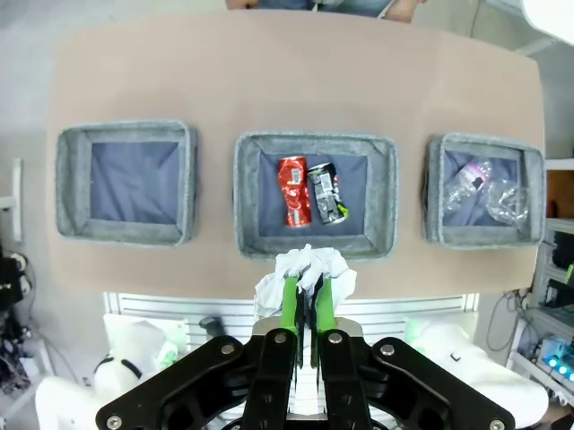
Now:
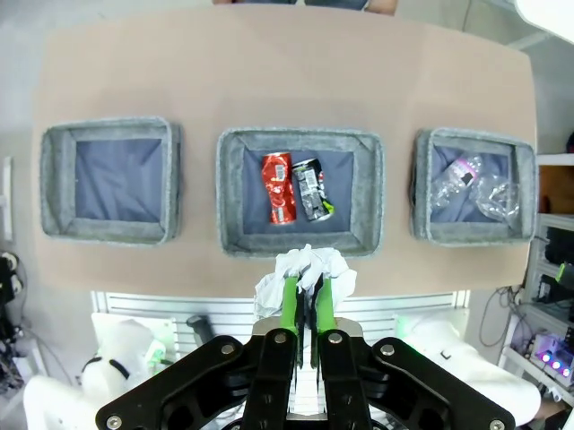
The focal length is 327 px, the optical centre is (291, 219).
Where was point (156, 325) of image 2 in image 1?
[169, 326]
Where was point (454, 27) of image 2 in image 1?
[463, 33]
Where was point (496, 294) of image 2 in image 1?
[503, 298]
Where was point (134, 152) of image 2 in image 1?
[151, 155]
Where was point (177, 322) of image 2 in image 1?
[189, 324]
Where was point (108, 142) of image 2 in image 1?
[125, 145]
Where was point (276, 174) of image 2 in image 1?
[292, 177]
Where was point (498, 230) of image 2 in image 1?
[507, 234]
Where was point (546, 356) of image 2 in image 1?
[553, 361]
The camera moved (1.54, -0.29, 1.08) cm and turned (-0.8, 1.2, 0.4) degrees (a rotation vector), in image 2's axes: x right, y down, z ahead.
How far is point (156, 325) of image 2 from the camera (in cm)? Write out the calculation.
In image 1: (169, 326)
Lens distortion: too large to triangulate
Depth ≈ 76.7 cm
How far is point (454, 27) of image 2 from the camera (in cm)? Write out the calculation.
In image 1: (463, 33)
Lens distortion: too large to triangulate
Depth ≈ 141.6 cm
